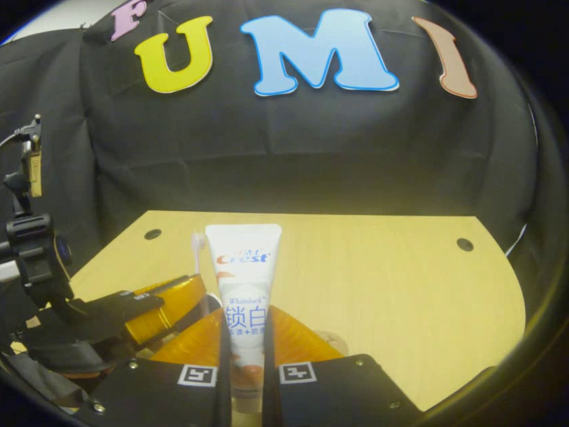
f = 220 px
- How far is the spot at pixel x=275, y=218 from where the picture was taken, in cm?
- 60.3 centimetres.
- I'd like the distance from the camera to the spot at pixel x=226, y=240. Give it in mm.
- 110 millimetres.
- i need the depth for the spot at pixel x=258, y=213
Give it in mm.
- 628 millimetres.
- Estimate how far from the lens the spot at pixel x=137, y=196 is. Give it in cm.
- 74.4 centimetres.
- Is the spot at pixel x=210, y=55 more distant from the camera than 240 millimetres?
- Yes.
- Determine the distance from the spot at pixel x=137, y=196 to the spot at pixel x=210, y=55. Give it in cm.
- 67.5 centimetres.
